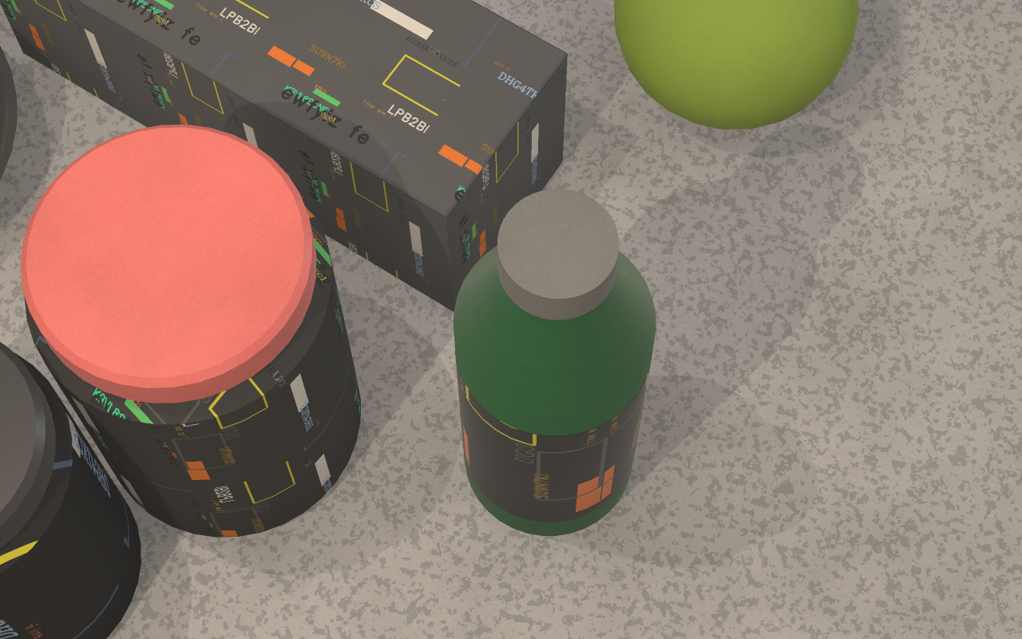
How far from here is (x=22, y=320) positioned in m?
0.619

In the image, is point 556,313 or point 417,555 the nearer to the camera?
point 556,313

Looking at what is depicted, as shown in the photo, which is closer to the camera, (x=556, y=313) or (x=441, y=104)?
(x=556, y=313)

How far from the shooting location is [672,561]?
58.5 cm

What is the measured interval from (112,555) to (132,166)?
121 mm

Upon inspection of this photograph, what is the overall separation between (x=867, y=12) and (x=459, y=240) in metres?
0.189

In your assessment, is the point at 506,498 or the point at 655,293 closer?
the point at 506,498

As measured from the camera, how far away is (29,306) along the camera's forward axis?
0.481 meters

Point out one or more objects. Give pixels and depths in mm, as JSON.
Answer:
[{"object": "bottle", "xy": [552, 365], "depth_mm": 475}]

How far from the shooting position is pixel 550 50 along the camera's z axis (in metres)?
0.575

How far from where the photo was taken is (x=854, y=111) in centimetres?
64.9

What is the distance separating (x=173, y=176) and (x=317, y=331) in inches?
2.22

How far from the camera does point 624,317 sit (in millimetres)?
479

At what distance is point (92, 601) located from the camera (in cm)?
54.1

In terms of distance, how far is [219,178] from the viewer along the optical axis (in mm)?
494

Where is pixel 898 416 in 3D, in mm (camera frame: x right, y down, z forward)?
(127, 32, 604)

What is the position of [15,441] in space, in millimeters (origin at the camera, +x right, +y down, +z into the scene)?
(-126, 31, 471)

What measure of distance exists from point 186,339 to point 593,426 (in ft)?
0.366
